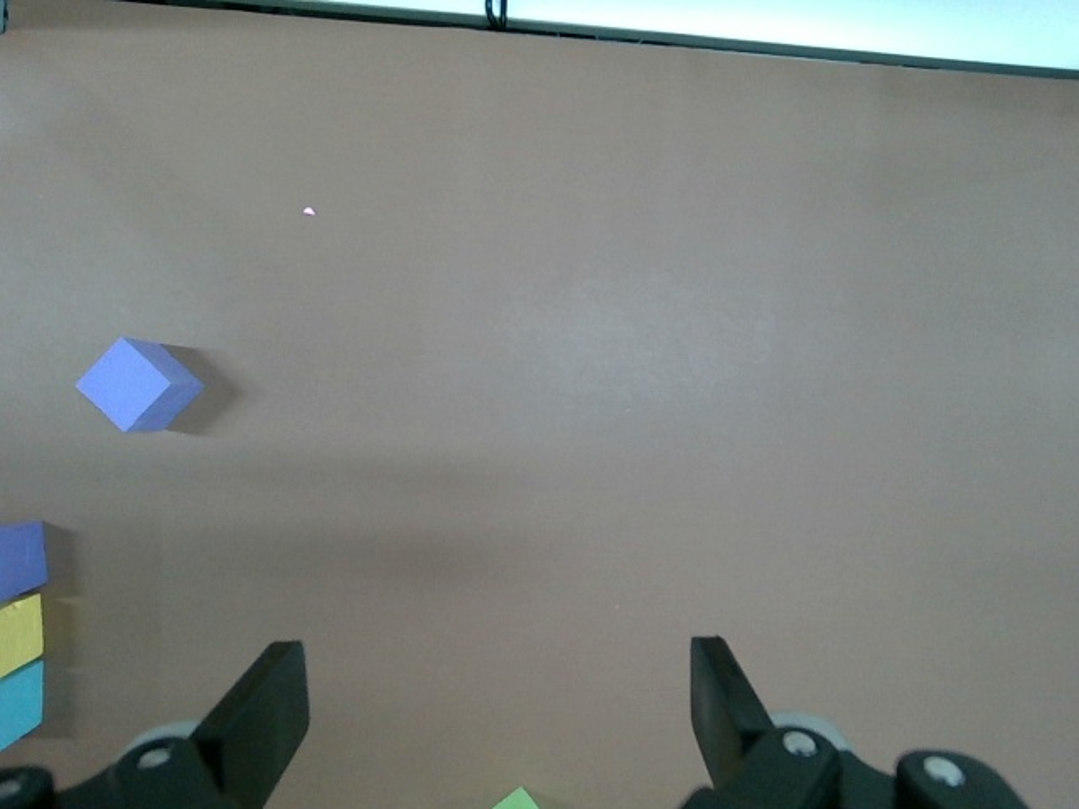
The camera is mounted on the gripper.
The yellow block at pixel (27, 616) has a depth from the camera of 60.1 cm.
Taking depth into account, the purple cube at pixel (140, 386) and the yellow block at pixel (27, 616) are 25.4 cm apart.
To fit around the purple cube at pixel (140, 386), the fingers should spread 8.0 cm.
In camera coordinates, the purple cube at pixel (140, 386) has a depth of 55.7 cm.
